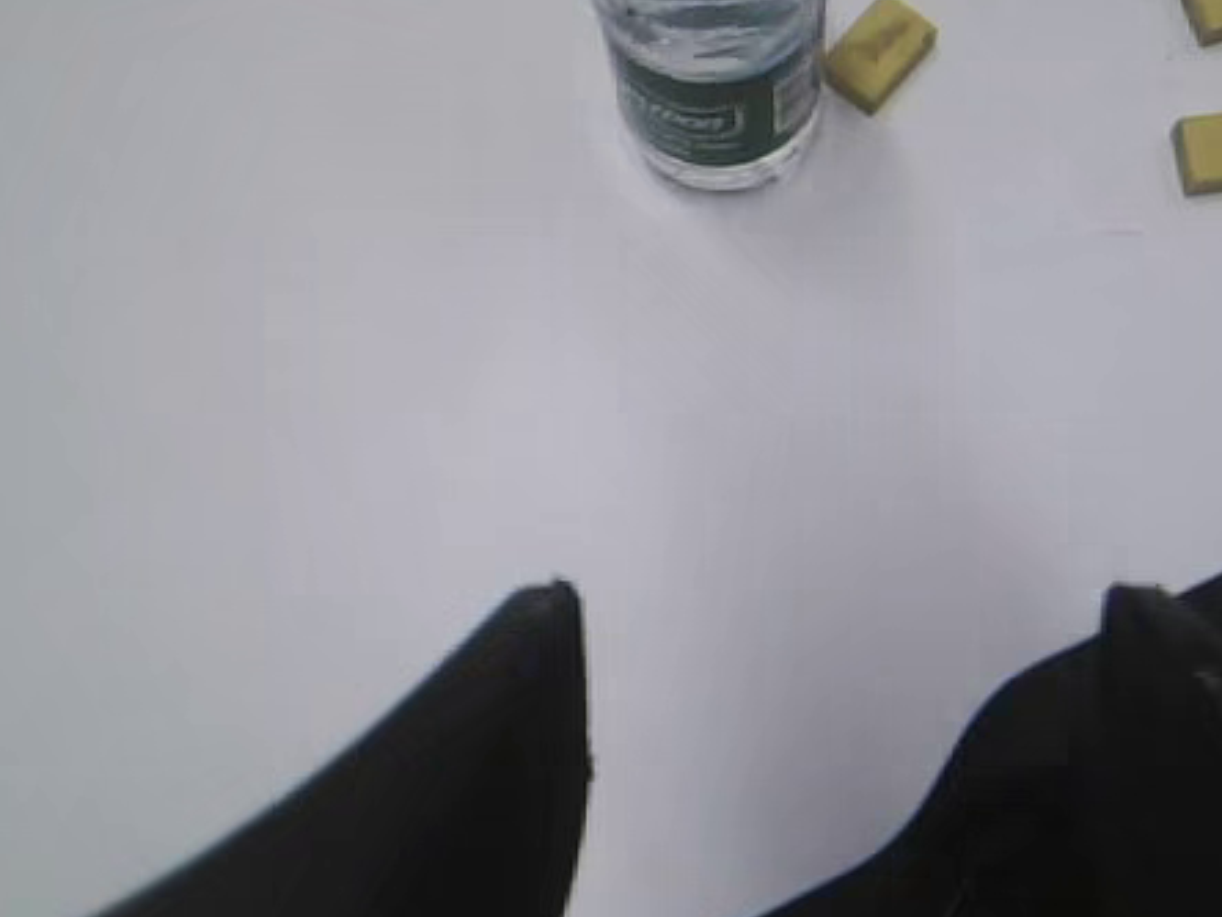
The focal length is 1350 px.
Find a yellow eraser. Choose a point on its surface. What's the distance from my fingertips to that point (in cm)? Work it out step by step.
Where the fingertips would meet: at (836, 717), depth ≈ 12.0 cm
Yellow eraser: at (893, 37), depth ≈ 39.9 cm
Forward = object depth − fingertip depth = 39.9 − 12.0 = 27.9 cm
Right of the fingertips ≈ 2.3 cm
Down from the fingertips ≈ -11.8 cm
Straight-line distance = √(forward² + right² + down²) = √(27.9² + 2.3² + (-11.8)²) = 30.4 cm
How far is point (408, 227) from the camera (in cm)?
39.5
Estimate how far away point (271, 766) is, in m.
0.350
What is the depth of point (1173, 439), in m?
0.381
